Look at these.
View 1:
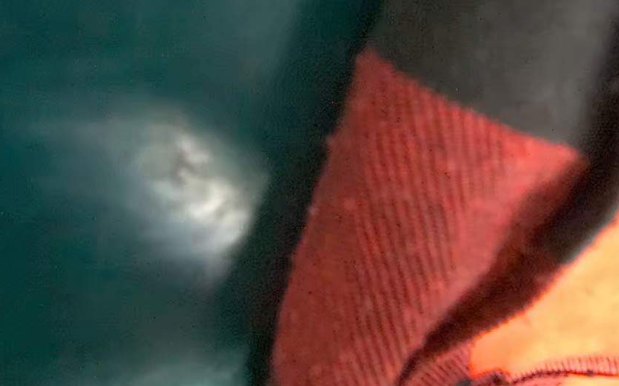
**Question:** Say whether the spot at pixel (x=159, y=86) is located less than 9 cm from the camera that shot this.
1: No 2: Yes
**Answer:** 2

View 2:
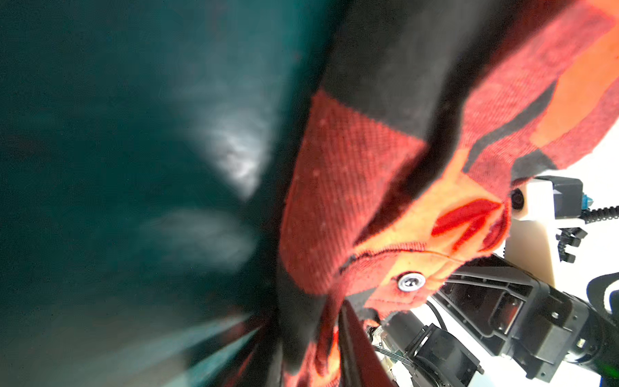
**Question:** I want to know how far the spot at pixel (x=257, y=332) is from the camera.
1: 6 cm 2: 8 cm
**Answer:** 2

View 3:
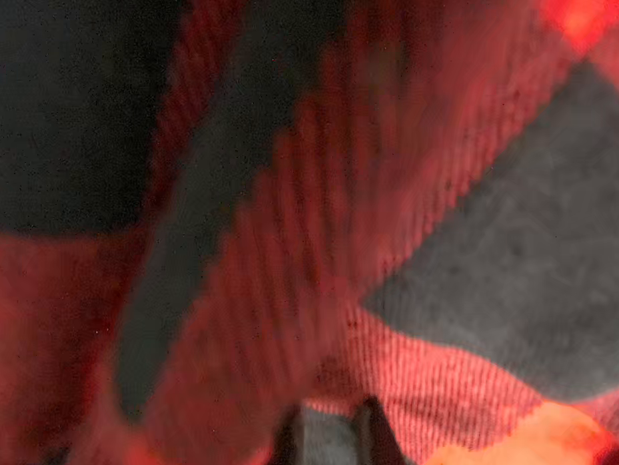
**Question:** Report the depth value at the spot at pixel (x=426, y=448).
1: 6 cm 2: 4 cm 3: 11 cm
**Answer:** 3

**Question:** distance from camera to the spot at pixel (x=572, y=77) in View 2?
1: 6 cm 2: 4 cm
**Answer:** 1

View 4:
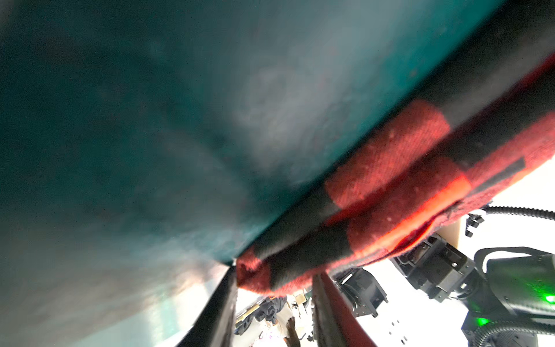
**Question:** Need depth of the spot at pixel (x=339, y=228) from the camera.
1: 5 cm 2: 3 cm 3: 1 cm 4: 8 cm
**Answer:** 4

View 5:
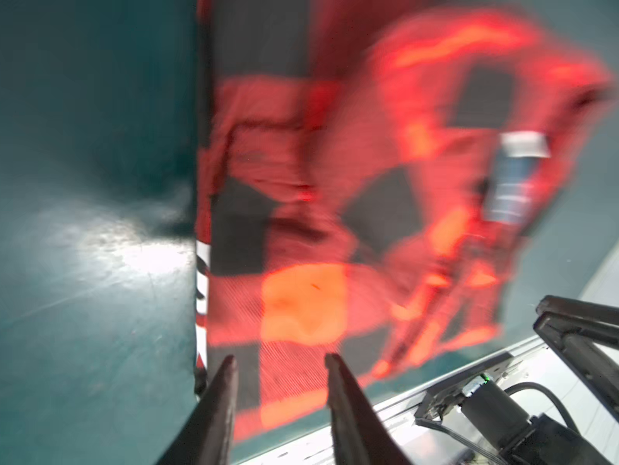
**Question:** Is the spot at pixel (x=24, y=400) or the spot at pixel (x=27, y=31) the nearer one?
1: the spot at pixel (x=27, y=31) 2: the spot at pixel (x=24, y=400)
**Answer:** 1

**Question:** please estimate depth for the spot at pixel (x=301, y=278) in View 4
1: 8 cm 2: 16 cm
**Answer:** 1

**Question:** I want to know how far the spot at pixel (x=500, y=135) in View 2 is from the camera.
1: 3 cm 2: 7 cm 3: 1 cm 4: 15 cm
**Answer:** 2

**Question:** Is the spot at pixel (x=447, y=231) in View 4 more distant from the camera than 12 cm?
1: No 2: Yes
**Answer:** 2

